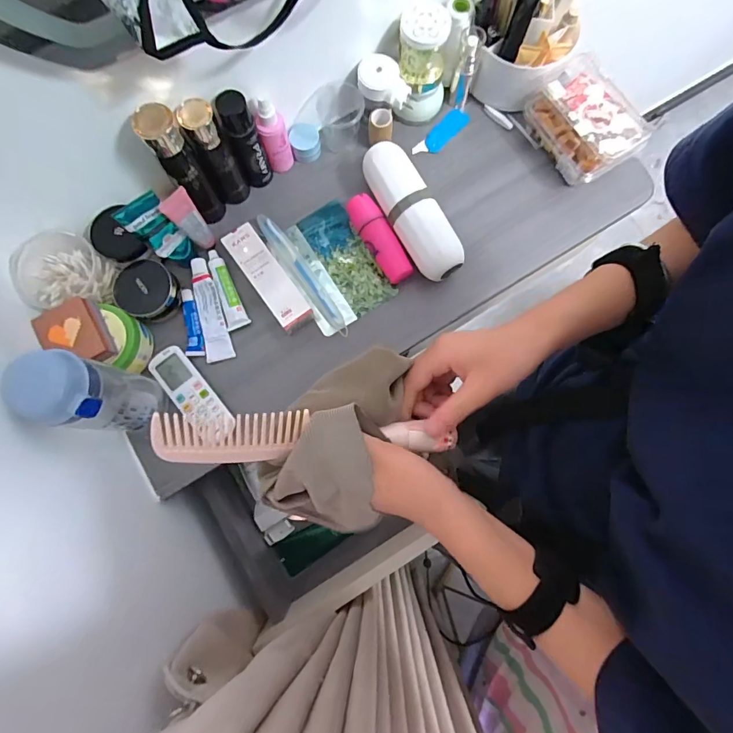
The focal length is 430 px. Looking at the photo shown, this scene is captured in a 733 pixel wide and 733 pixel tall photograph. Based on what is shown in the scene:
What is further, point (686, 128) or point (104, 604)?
point (686, 128)

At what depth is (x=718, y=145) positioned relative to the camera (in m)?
0.272

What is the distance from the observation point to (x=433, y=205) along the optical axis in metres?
0.556

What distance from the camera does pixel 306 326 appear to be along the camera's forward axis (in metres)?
0.595

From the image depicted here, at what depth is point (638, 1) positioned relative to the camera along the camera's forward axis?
2.938ft

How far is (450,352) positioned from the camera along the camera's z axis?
1.065 ft

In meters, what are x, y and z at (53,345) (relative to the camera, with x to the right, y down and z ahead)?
(-0.373, -0.025, 0.512)

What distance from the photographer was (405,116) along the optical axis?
625 mm

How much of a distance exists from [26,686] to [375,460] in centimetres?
28.7

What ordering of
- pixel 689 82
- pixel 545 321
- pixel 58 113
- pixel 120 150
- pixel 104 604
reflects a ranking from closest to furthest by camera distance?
1. pixel 545 321
2. pixel 104 604
3. pixel 120 150
4. pixel 58 113
5. pixel 689 82

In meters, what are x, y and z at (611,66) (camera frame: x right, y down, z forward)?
(0.647, -0.791, 1.134)

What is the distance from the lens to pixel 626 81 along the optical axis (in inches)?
47.90

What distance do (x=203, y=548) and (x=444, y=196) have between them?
1.937 feet

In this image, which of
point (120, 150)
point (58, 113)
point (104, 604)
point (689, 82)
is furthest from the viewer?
point (689, 82)

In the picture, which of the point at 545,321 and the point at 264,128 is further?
the point at 264,128

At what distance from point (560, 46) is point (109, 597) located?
83.4 centimetres

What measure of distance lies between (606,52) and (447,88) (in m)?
0.702

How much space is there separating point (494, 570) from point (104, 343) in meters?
0.493

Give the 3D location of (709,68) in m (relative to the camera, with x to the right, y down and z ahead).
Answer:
(1.146, -0.997, 1.435)

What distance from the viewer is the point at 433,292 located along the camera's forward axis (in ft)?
1.988

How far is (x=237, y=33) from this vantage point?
0.462 meters

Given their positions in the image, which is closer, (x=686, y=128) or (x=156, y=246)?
(x=156, y=246)

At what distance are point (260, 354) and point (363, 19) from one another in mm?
438
